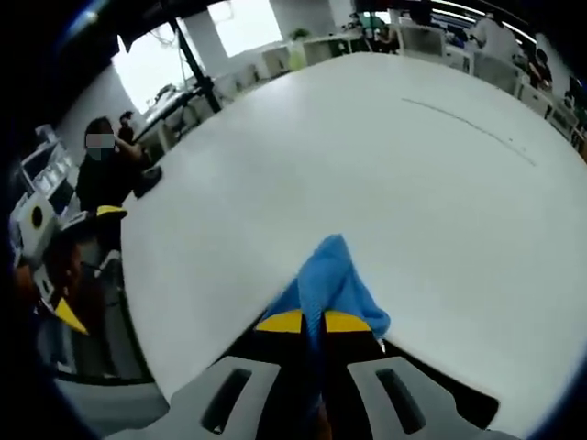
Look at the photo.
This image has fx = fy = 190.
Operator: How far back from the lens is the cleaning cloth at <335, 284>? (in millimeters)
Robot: 114 mm
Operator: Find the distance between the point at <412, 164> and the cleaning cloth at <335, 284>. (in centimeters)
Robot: 16.6 cm
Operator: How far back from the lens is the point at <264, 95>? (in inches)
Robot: 17.4 in
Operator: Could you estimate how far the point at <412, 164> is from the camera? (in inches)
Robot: 7.4 in
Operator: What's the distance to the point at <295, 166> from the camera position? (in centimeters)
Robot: 22.7 cm
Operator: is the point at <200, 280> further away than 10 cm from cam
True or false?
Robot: true
